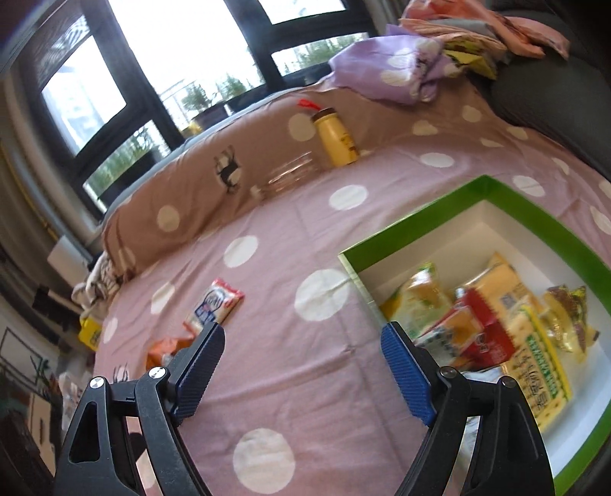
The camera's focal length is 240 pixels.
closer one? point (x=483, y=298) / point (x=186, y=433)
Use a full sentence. Of point (x=483, y=298) and point (x=186, y=433), nearest the camera position is point (x=483, y=298).
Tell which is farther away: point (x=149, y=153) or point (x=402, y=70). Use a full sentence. Of point (x=149, y=153) and point (x=402, y=70), the one with the larger depth is point (x=149, y=153).
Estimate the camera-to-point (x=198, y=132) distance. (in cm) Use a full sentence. The camera is separated from point (x=198, y=132) by 103 centimeters.
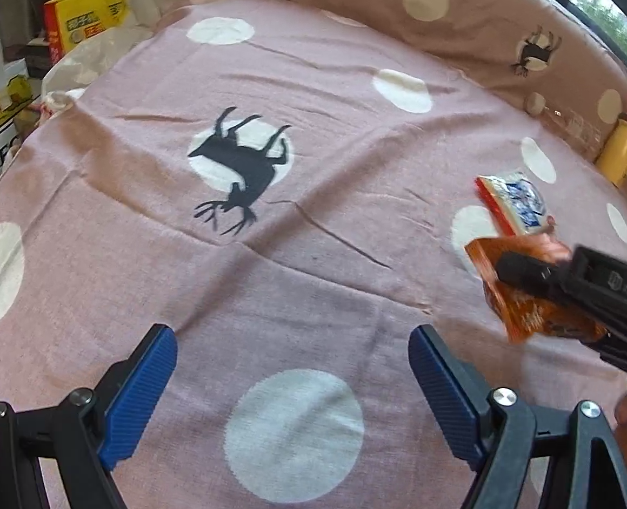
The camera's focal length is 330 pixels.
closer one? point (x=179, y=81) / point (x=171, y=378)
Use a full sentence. Of point (x=179, y=81) and point (x=171, y=378), nearest the camera position is point (x=171, y=378).
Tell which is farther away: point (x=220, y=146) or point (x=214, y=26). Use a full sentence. Of point (x=220, y=146) and point (x=214, y=26), the one with the larger depth is point (x=214, y=26).
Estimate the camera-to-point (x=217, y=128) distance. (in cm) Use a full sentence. The camera is separated from point (x=217, y=128) by 21 centimeters.
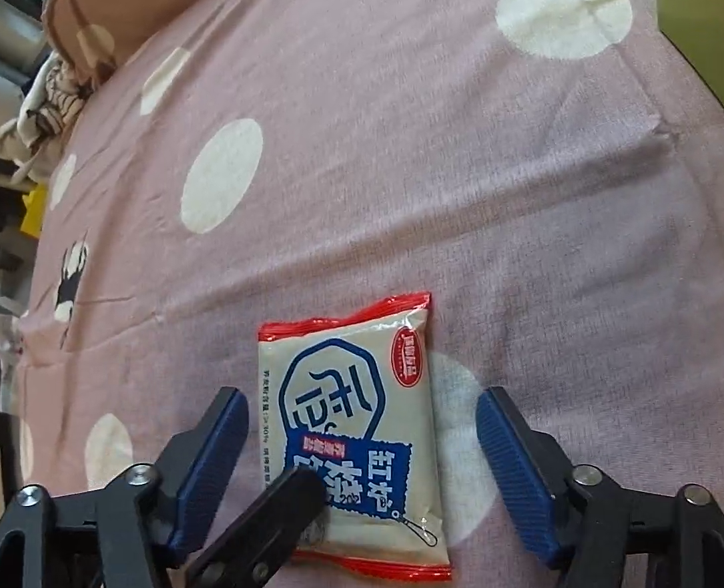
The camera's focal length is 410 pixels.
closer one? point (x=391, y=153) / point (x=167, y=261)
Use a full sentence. Of point (x=391, y=153) and point (x=167, y=261), nearest the camera position is point (x=391, y=153).
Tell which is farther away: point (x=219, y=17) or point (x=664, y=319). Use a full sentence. Of point (x=219, y=17) and point (x=664, y=319), the one with the larger depth is point (x=219, y=17).
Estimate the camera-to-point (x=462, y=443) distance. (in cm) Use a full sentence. The camera is separated from point (x=462, y=443) by 12 centimeters.
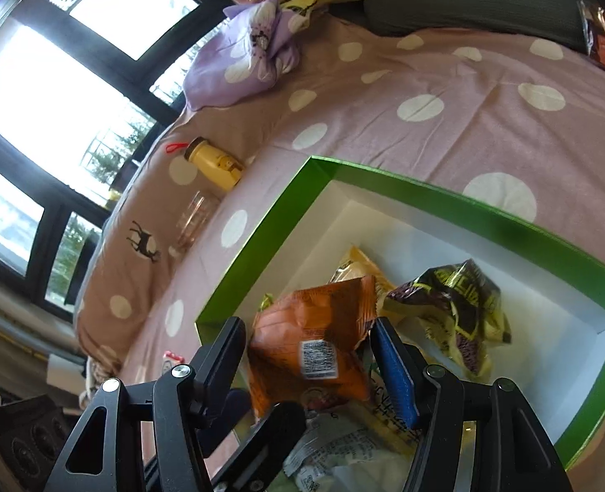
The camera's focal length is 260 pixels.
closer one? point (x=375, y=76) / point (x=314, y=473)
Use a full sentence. Of point (x=375, y=76) and point (x=314, y=473), nearest the camera position is point (x=314, y=473).
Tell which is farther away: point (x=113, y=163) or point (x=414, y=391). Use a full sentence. Of point (x=113, y=163) and point (x=414, y=391), the one with the larger depth is point (x=113, y=163).
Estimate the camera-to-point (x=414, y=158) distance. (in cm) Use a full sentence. The camera is separated from point (x=414, y=158) by 25 centimeters.
